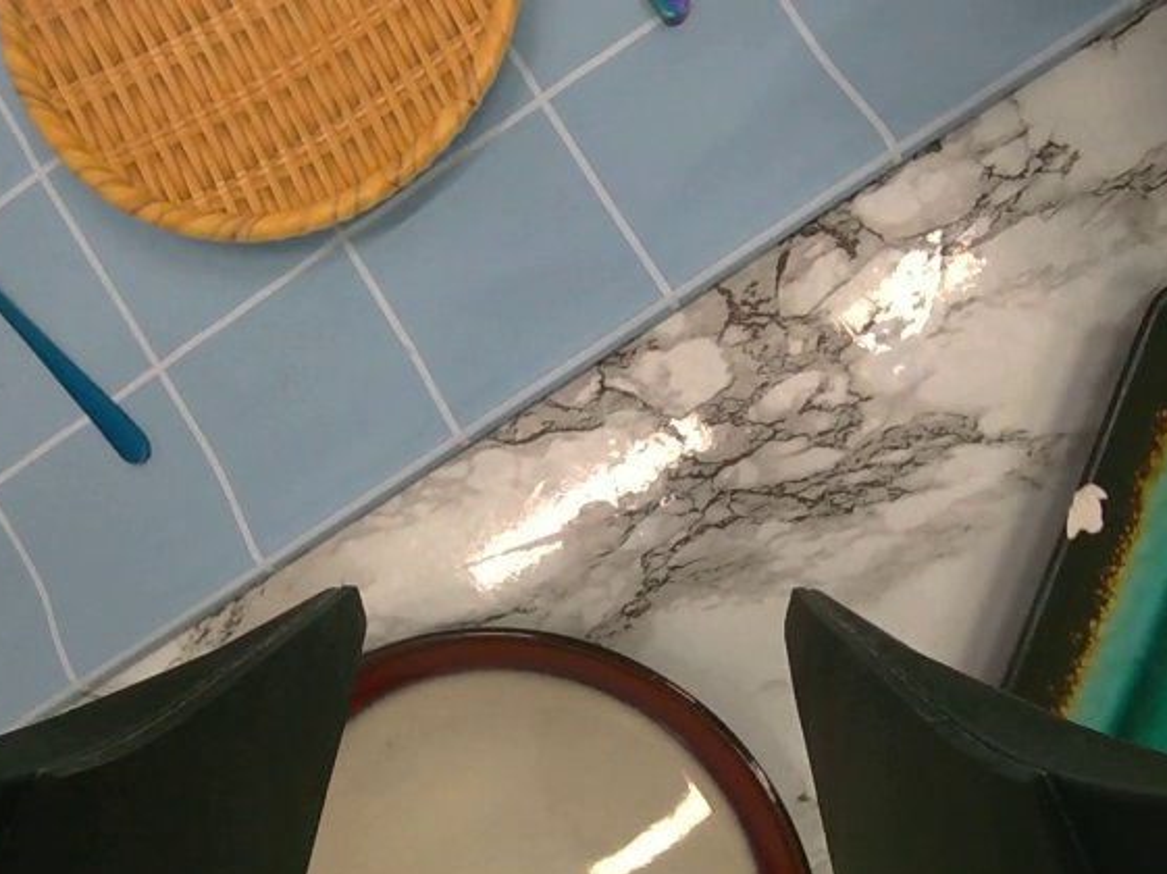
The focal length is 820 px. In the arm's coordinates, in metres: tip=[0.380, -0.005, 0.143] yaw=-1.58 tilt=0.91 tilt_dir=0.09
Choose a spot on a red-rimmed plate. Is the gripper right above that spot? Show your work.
Red-rimmed plate: at (539, 831)
Spot straight below the gripper: (636, 574)
Error right in the picture: about -0.032 m
Error up in the picture: about -0.085 m
Picture right, in the arm's axes = (cos(yaw), sin(yaw)) = (cos(-1.58), sin(-1.58)) = (-0.009, -1.000)
Picture up, in the arm's axes = (-sin(yaw), cos(yaw)) = (1.000, -0.009)
Move = error right * picture right + error up * picture up = -0.032 * (-0.009, -1.000) + (-0.085) * (1.000, -0.009) = (-0.085, 0.033) m
Target = tip + move = (0.380, -0.005) + (-0.085, 0.033) = (0.295, 0.028) m
Distance to move = sqrt((-0.085)^2 + 0.033^2) = 0.091 m
Lined up (within 0.02 m)? 0.091 >= 0.02, so no
